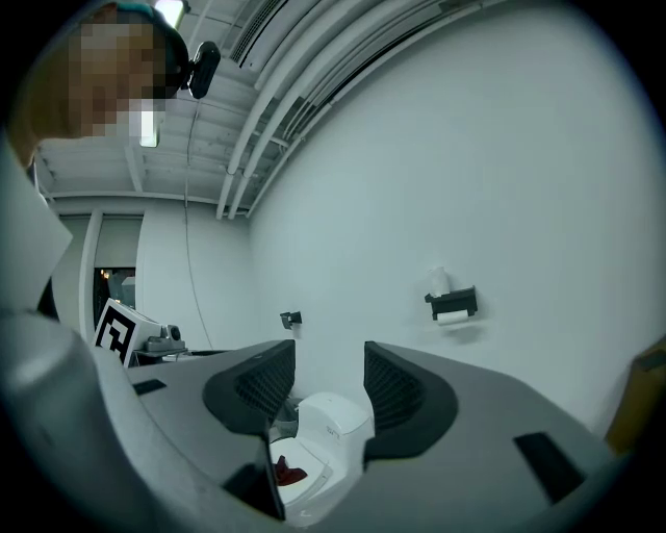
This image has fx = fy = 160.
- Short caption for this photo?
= Gripper facing a white toilet
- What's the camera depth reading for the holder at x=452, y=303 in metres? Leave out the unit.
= 0.50
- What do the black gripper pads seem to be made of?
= Rubber or plastic
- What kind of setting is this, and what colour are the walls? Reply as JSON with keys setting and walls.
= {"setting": "indoor room", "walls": "white"}
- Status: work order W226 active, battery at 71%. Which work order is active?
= The active work order is W226.
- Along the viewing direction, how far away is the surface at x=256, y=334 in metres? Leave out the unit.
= 1.92
